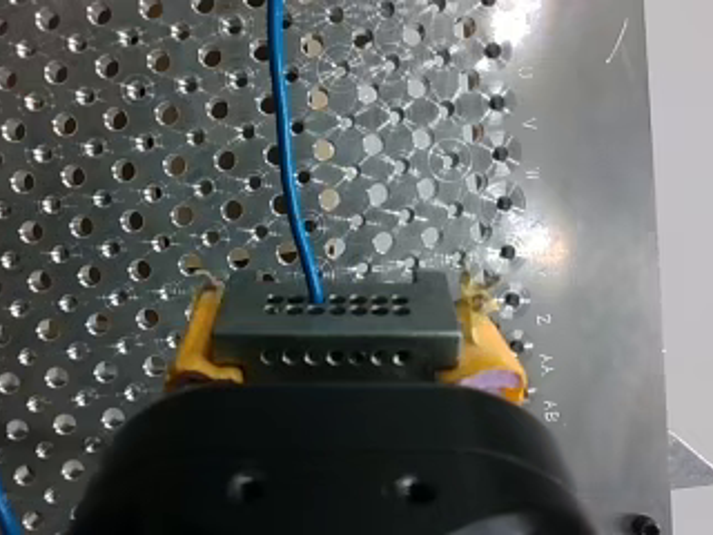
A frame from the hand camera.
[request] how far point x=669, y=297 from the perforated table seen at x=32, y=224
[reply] Approx. 27.7 cm
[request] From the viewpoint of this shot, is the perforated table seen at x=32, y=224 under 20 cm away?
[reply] No
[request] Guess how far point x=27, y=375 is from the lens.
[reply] Approx. 28.5 cm
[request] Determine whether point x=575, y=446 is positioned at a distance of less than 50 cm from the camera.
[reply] Yes
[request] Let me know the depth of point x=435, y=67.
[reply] Approx. 27.9 cm
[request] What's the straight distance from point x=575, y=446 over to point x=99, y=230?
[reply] Approx. 22.6 cm
